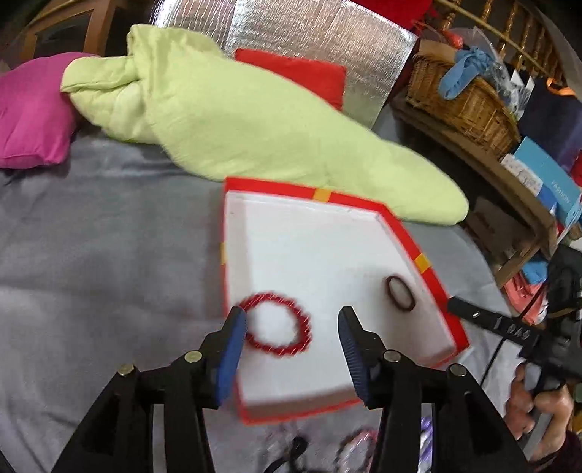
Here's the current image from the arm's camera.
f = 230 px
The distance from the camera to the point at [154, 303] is 169 mm.
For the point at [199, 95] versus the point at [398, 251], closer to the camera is the point at [199, 95].
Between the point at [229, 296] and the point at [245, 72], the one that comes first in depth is the point at [229, 296].
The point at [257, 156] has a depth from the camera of 317 mm.
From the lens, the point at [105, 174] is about 276 mm away.
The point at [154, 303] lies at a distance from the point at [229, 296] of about 68 mm.
